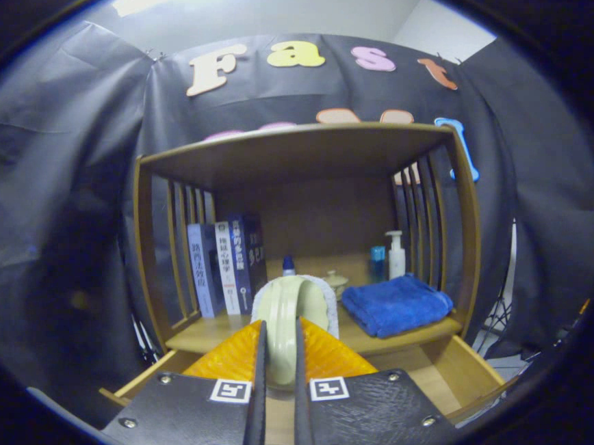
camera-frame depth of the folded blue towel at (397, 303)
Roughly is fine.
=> about 34 cm
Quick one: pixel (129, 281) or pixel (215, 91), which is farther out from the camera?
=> pixel (215, 91)
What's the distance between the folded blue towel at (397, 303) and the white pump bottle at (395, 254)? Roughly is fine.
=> about 22 cm
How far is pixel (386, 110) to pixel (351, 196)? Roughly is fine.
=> about 41 cm
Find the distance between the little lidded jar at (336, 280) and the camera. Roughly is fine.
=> about 52 cm
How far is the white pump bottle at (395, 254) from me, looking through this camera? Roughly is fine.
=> about 53 cm
